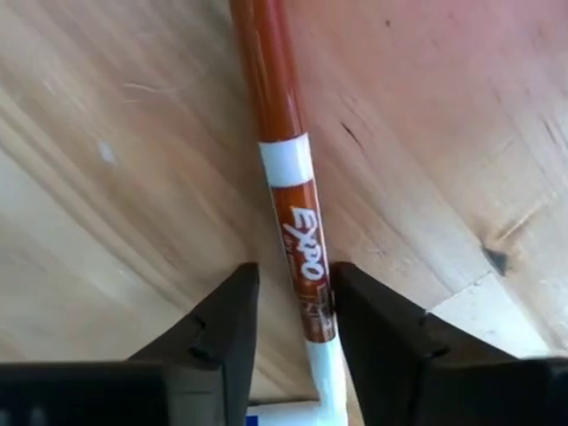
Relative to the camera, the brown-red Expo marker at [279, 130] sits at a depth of 3.0in.
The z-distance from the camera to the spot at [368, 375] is 3.2in.
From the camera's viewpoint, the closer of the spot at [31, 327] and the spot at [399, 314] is the spot at [399, 314].
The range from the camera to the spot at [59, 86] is 3.0in.
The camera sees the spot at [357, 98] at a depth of 3.2in.
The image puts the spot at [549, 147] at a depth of 3.5in.
